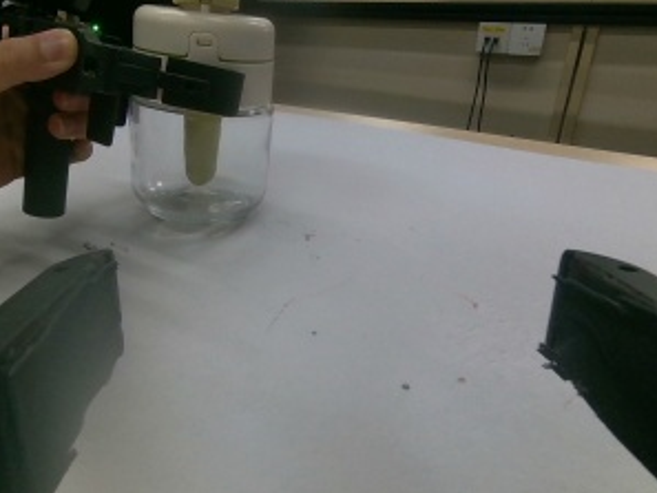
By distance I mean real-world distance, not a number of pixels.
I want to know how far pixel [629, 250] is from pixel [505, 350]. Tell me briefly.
Pixel [629, 250] and pixel [505, 350] sit about 121 mm from each other.
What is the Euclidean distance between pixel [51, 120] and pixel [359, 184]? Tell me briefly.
Between pixel [51, 120] and pixel [359, 184], the distance is 204 mm.
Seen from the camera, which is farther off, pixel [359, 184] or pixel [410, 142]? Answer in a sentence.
Out of pixel [359, 184] and pixel [410, 142], the one further from the camera is pixel [410, 142].
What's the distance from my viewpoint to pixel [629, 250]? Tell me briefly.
Looking through the camera, pixel [629, 250] is about 274 mm away.
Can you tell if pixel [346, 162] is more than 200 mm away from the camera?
Yep
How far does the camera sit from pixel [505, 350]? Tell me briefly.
Pixel [505, 350] is at a depth of 205 mm.
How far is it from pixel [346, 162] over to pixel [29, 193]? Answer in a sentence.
Pixel [29, 193] lies at a distance from pixel [346, 162] of about 231 mm.
